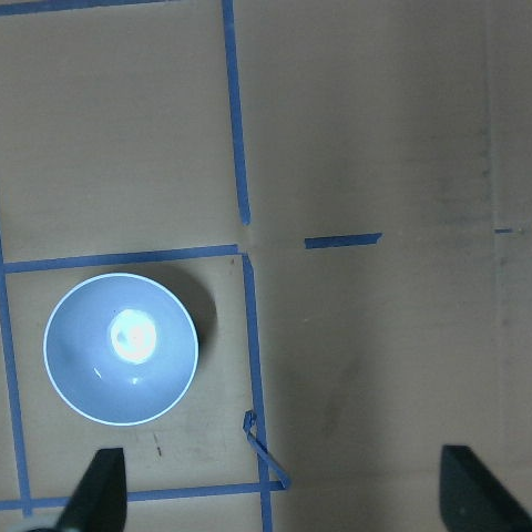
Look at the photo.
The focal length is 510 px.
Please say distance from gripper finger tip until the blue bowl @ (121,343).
around 0.367 meters
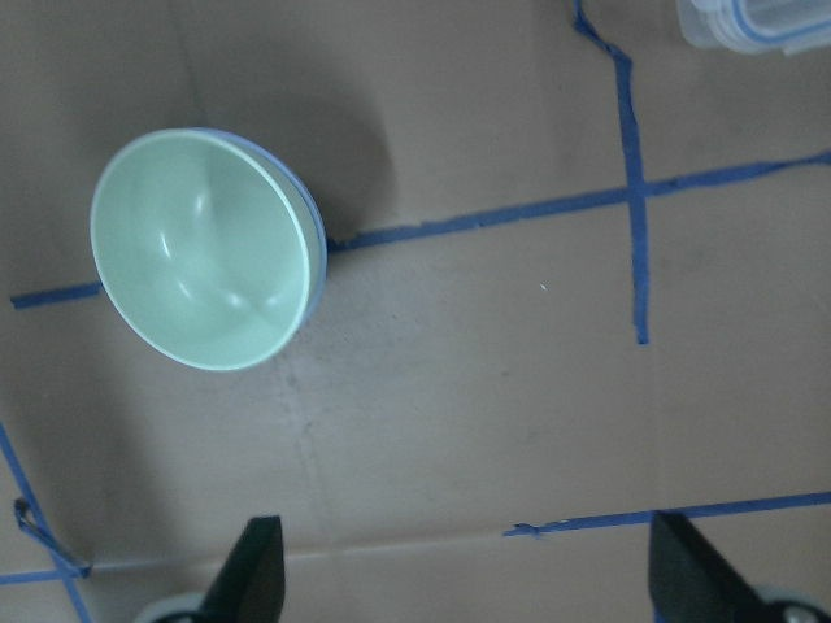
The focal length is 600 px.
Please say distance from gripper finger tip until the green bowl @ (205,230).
around 0.293 meters
